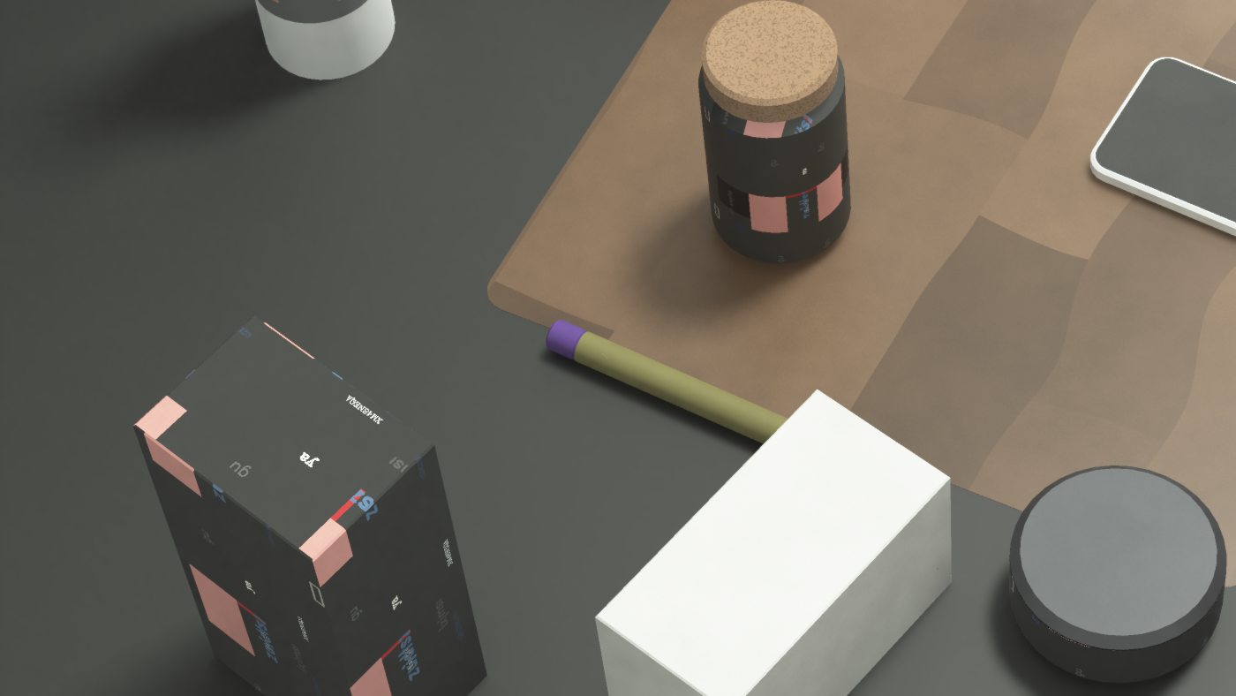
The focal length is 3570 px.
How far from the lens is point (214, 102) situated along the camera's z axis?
1.62 meters

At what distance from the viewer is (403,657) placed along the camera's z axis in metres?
1.37

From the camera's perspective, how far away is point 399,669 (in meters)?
1.38

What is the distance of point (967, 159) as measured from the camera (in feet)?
5.14

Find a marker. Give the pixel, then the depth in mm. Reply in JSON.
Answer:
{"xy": [663, 382], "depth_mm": 1498}

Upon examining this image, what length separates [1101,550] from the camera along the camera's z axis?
4.622ft

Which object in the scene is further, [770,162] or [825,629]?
[770,162]

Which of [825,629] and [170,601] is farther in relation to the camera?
[170,601]

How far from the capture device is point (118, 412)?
152.9 centimetres

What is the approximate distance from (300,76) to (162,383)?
0.569 feet

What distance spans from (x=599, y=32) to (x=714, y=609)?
1.201 feet

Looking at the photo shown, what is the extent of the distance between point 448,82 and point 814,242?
19.7 cm

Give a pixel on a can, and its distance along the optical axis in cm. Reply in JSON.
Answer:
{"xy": [1117, 574], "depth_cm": 140.2}

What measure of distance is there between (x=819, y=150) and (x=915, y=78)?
130mm

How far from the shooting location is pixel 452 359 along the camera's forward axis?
5.020 ft

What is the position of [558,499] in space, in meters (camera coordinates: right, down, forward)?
(-0.025, 0.063, 1.485)

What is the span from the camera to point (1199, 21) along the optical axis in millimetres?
1601

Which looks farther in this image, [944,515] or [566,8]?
[566,8]

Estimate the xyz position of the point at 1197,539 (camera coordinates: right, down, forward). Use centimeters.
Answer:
(22.8, 7.5, 140.8)
